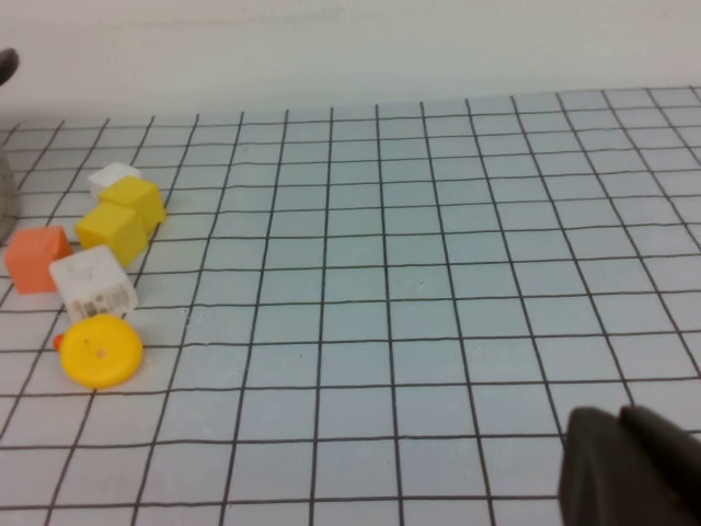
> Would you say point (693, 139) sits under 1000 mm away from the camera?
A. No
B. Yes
B. Yes
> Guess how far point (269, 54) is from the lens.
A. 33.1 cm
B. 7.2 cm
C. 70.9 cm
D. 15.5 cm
C. 70.9 cm
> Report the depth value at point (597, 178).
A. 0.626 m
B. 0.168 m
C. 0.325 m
A. 0.626 m
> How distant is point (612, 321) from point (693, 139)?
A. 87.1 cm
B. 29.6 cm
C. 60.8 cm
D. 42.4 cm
B. 29.6 cm
